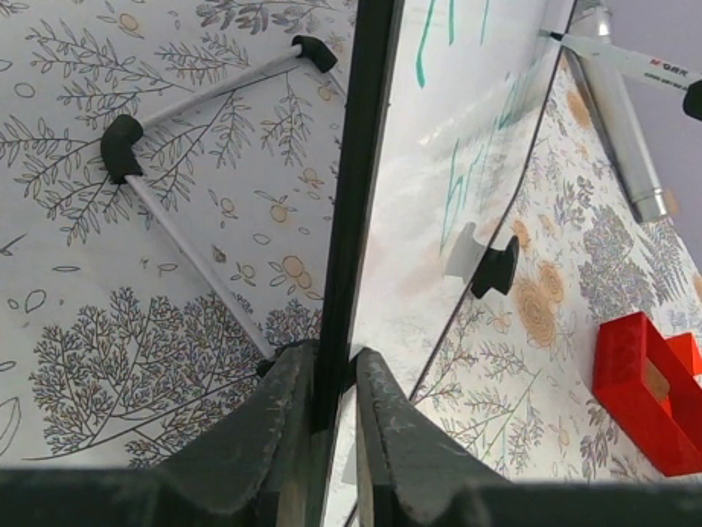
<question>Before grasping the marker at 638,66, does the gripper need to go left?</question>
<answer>no</answer>
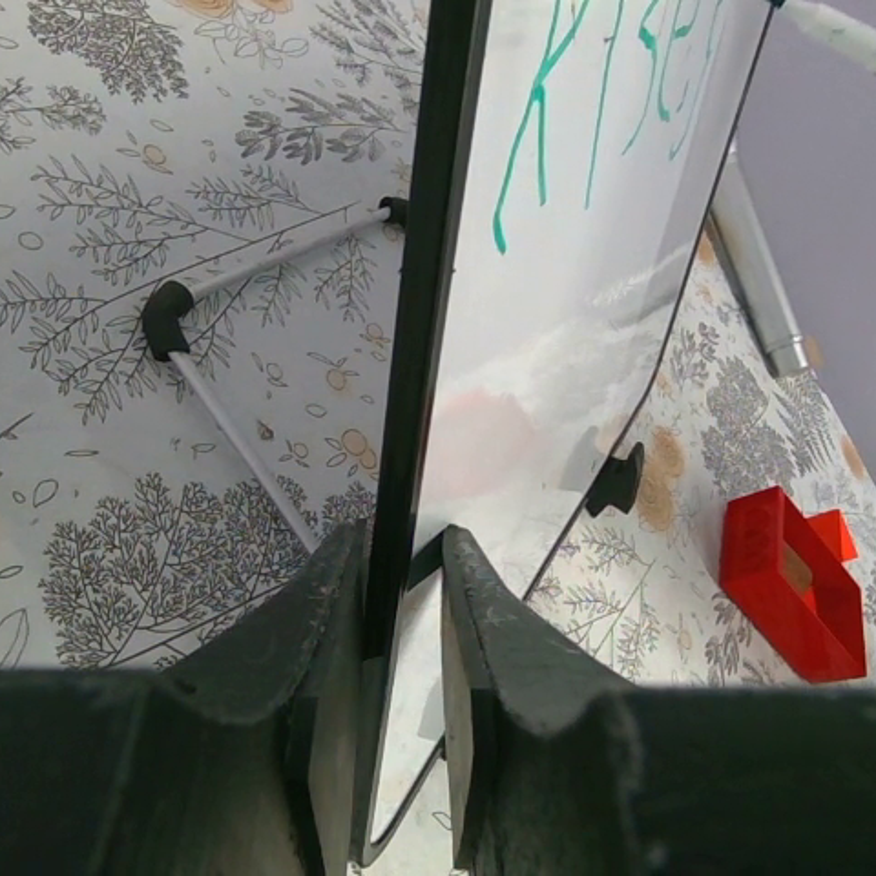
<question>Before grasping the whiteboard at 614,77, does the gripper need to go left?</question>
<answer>no</answer>
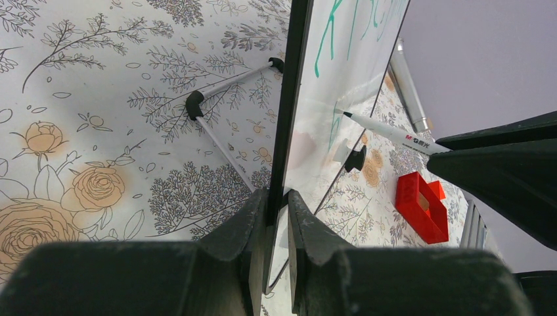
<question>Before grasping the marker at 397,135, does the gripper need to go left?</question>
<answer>no</answer>
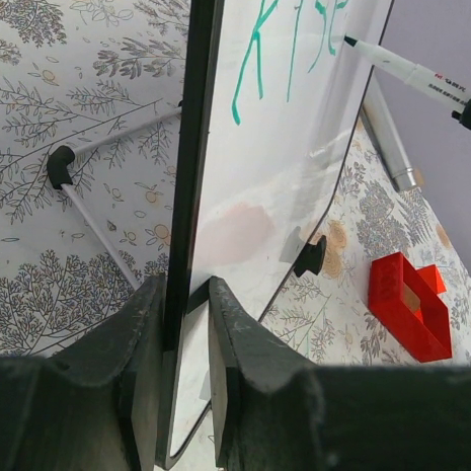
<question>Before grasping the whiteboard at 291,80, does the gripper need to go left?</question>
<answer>no</answer>
